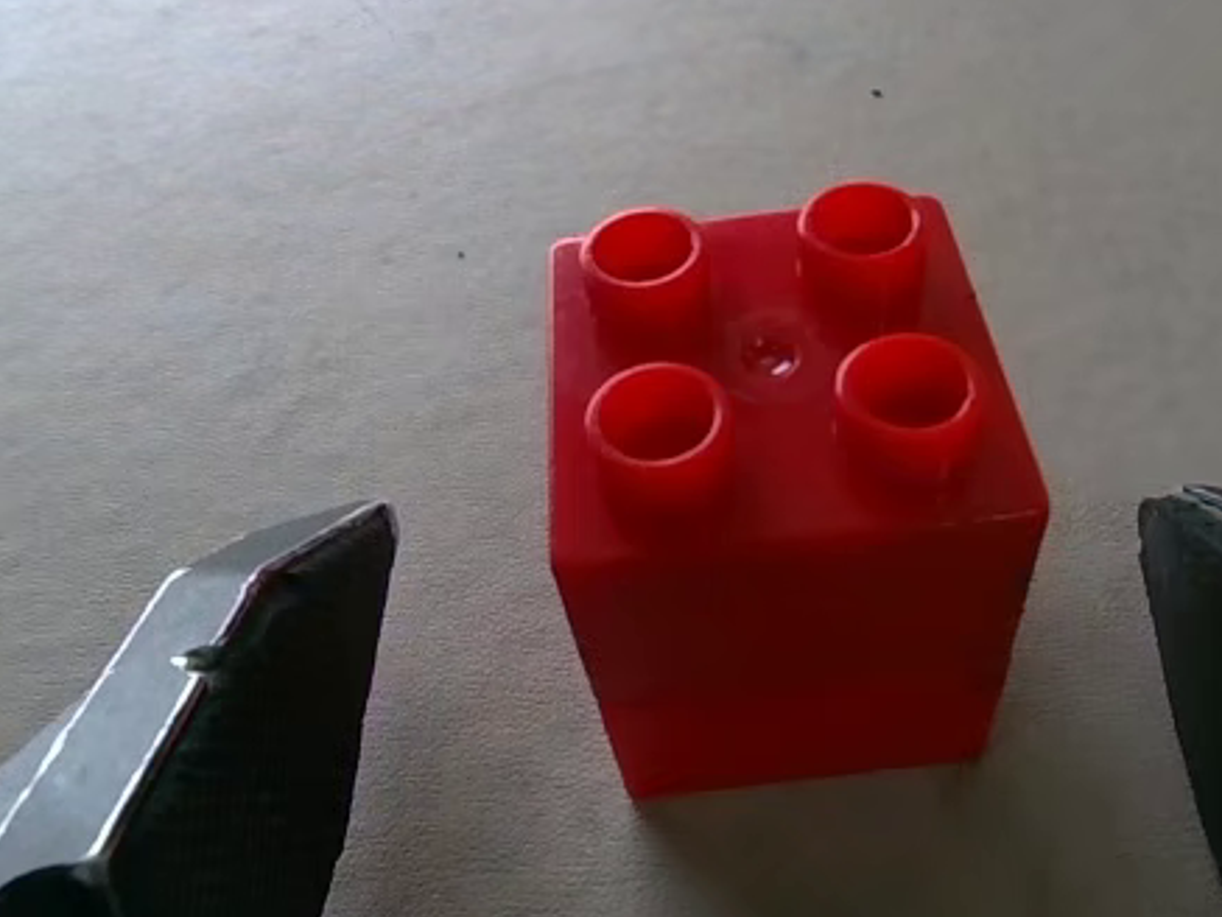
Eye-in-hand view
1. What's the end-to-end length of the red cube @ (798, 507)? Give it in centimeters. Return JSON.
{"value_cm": 4.8}
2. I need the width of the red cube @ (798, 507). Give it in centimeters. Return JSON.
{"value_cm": 3.3}
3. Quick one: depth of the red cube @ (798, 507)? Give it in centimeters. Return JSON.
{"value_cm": 7.6}
